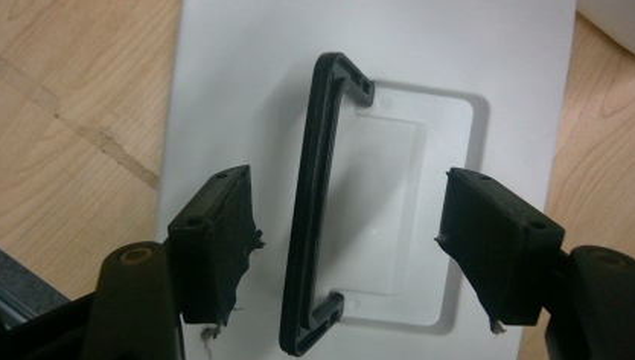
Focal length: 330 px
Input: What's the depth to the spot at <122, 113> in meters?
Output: About 0.175 m.
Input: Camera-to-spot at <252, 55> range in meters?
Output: About 0.173 m.
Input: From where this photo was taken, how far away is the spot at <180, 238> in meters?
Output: About 0.071 m.
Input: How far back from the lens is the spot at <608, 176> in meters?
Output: About 0.174 m.
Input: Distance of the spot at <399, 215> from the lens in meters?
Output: About 0.171 m.
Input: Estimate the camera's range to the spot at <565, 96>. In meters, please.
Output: About 0.173 m.
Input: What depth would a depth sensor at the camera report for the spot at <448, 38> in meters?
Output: About 0.166 m.
